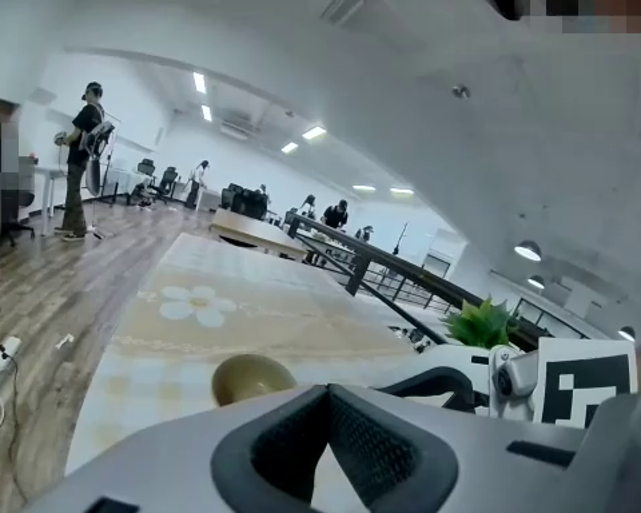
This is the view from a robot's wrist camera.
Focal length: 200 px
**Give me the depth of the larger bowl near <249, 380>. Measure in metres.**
Maybe 0.265 metres.

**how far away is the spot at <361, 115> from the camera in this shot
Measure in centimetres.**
Its depth is about 236.2 centimetres.

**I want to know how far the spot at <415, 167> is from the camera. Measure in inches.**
It's about 115.3 inches away.

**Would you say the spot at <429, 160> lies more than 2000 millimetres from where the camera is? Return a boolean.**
true

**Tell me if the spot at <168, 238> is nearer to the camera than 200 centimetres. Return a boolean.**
false

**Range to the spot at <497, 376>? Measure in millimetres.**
Maybe 101 millimetres.

